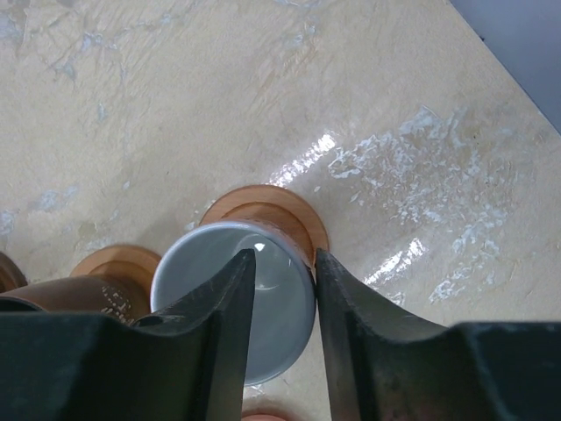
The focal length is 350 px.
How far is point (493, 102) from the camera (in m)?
0.213
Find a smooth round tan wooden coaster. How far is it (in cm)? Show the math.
Position in the image: (273, 205)
Opposite edges: (220, 198), (327, 237)
Size in pixels = sqrt((327 - 220)**2 + (237 - 198)**2) = 114 px
Actual size ~ 7.4 cm
Depth = focal length * actual size / size in pixels = 350 * 7.4 / 114 = 22.7 cm
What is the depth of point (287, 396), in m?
0.239
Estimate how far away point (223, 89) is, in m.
0.226
